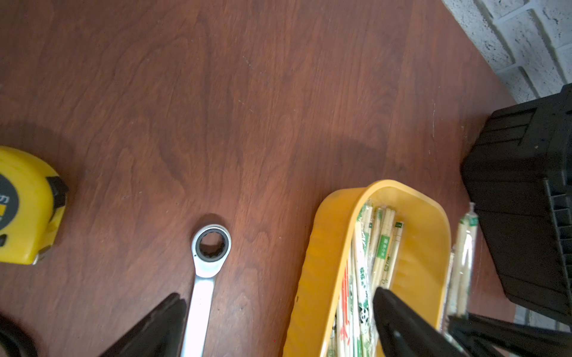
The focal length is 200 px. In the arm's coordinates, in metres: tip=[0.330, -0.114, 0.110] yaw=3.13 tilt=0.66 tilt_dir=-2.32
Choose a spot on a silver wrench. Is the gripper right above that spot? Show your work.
Silver wrench: at (209, 263)
Going straight down, the gripper lands at: (233, 240)
Error right in the image ≈ -0.022 m
Error up in the image ≈ -0.011 m
Image right, in the arm's axes = (cos(yaw), sin(yaw)) = (cos(3.13), sin(3.13)) = (-1.000, 0.012)
Image up, in the arm's axes = (-sin(yaw), cos(yaw)) = (-0.012, -1.000)
Move = error right * image right + error up * image up = -0.022 * (-1.000, 0.012) + (-0.011) * (-0.012, -1.000) = (0.022, 0.011) m
Target = tip + move = (0.330, -0.114) + (0.022, 0.011) = (0.352, -0.103) m
Length of the move = sqrt(0.022^2 + 0.011^2) = 0.025 m
Lined up (within 0.02 m)? 0.025 >= 0.02, so no
